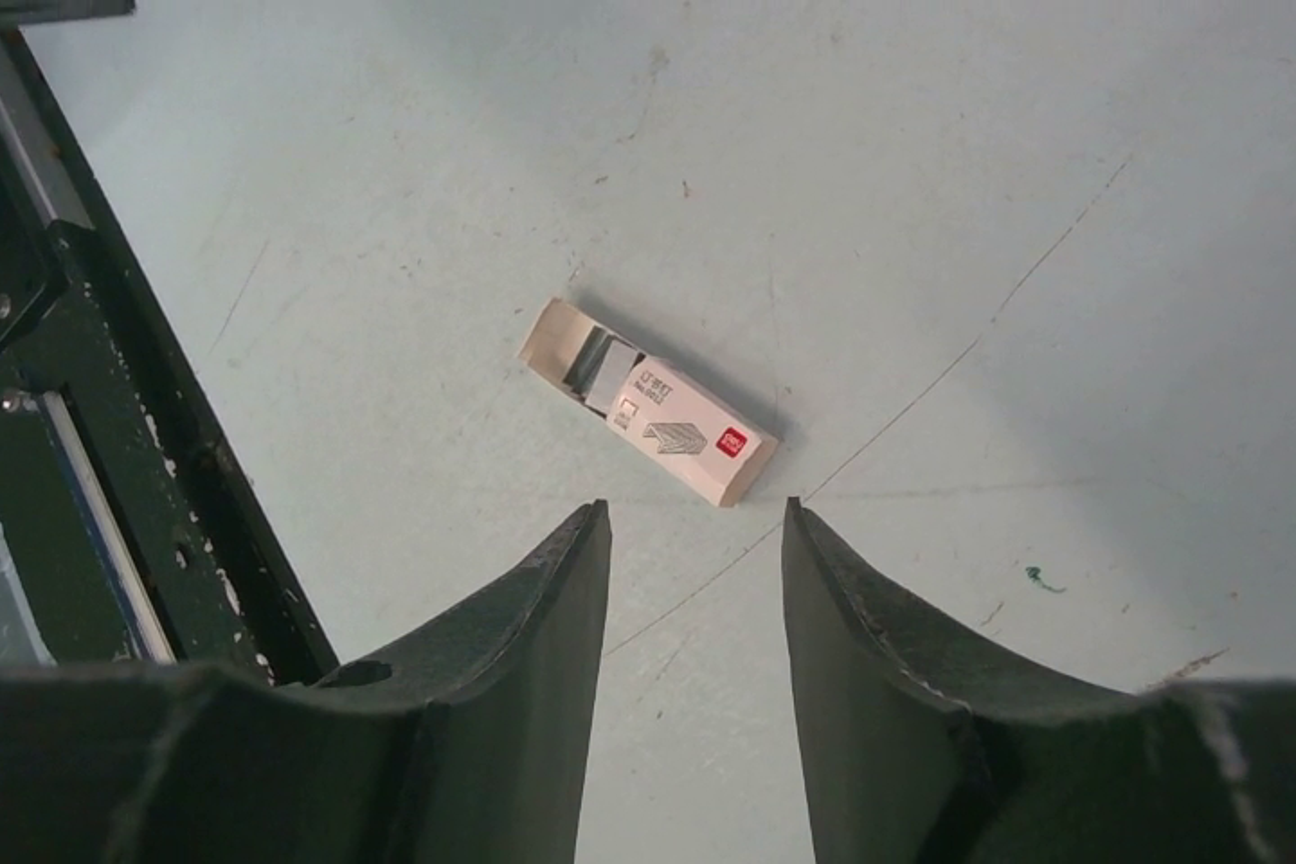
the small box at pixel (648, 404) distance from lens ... 27.4 centimetres.
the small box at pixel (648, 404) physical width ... 3.1 centimetres.
